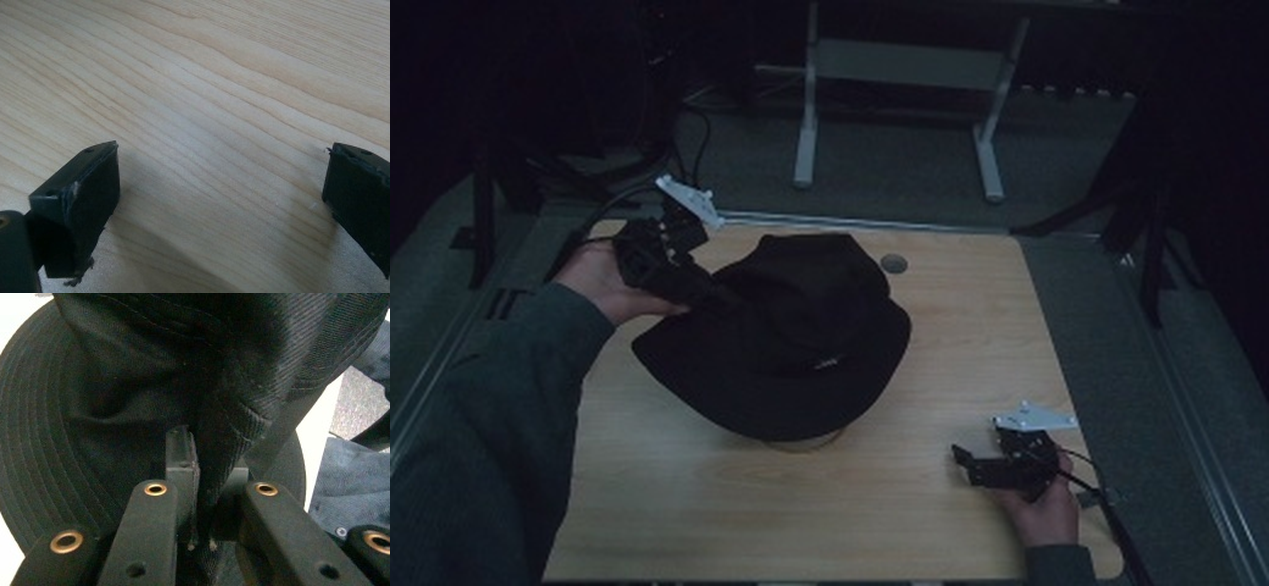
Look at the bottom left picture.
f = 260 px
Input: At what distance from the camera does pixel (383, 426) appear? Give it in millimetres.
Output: 581
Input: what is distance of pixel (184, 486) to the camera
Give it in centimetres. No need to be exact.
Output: 8
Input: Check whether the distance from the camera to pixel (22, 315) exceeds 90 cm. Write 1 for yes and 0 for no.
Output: 0
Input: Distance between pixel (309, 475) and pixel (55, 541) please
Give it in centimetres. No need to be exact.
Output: 41
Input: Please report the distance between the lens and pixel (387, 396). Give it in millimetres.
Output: 483
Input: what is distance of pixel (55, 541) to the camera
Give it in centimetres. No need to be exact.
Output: 6
